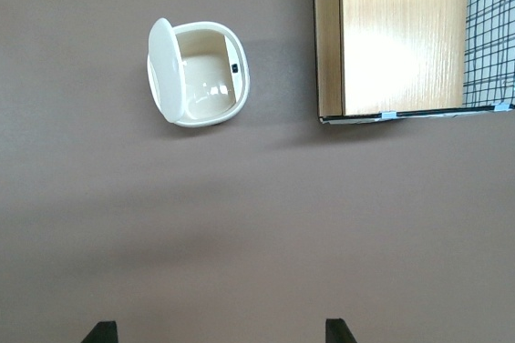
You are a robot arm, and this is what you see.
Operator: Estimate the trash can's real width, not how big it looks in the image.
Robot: ~13.6 cm.
